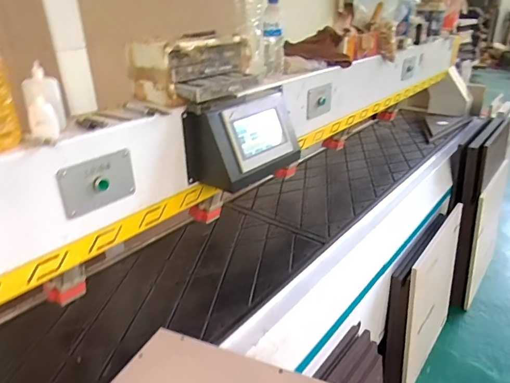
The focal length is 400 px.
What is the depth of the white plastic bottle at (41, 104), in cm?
71.7
